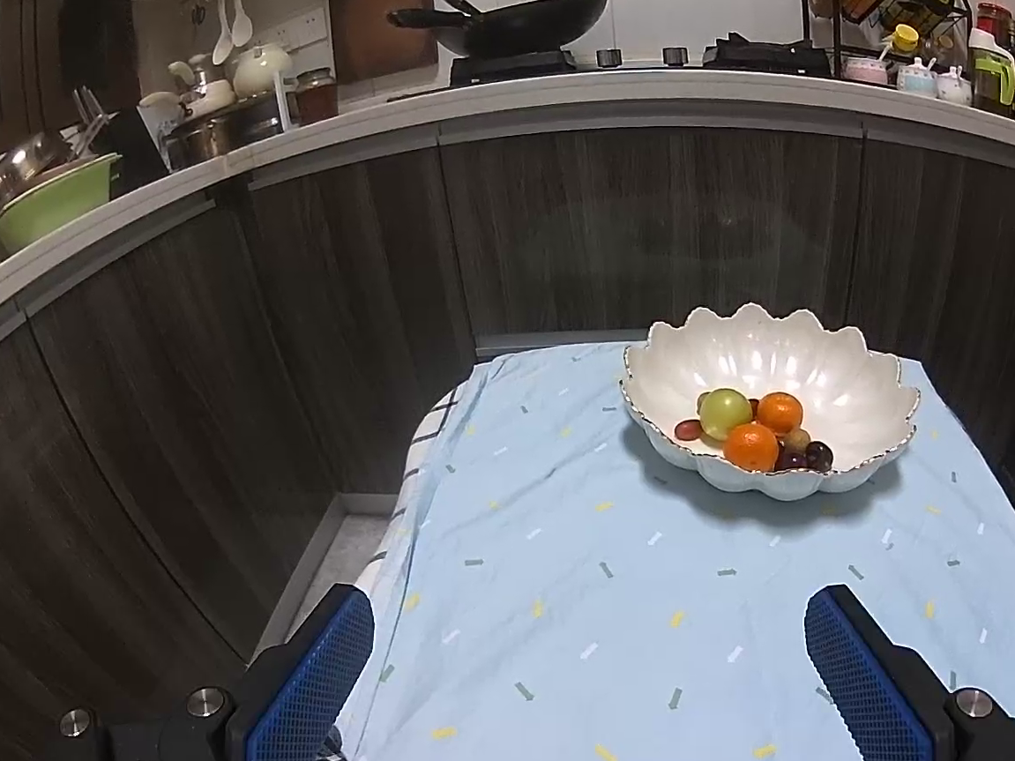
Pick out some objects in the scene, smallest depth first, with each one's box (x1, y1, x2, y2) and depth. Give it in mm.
- orange fruit: [723, 422, 779, 473], 440 mm
- green fruit: [698, 388, 753, 442], 482 mm
- orange fruit: [756, 392, 803, 435], 486 mm
- white scalloped bowl: [621, 304, 921, 502], 520 mm
- white teapot: [233, 42, 294, 99], 881 mm

